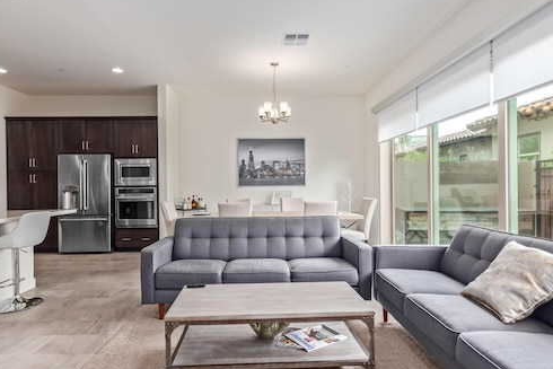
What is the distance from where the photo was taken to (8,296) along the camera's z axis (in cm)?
362

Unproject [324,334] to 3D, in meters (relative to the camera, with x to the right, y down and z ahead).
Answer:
(0.30, 0.94, 2.25)

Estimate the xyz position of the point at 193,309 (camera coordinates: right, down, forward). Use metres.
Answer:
(-0.48, 0.72, 2.03)

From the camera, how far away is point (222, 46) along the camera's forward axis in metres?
4.43

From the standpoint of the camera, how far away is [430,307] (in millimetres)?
2078

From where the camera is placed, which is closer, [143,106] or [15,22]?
[15,22]

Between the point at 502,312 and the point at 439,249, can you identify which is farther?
the point at 439,249

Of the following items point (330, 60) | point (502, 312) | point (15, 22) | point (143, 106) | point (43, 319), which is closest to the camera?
point (502, 312)

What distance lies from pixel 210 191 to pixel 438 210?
3.99 m

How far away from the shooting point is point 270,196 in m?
6.88

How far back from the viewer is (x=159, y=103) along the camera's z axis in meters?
6.00

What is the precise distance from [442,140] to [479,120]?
73 cm

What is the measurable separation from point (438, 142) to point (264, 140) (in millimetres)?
3259

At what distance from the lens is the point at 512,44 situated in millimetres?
2830

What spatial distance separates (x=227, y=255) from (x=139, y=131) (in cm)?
365

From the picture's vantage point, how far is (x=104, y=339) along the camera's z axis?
8.70 feet

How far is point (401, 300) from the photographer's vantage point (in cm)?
242

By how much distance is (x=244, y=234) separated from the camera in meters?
3.63

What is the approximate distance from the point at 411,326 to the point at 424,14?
3023 mm

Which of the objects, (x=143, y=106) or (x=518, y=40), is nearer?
(x=518, y=40)

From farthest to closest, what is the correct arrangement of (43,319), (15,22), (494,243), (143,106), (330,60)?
(143,106)
(330,60)
(15,22)
(43,319)
(494,243)

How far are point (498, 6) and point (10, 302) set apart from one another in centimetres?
509

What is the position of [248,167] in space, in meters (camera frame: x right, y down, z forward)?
(-0.54, -0.32, 6.86)
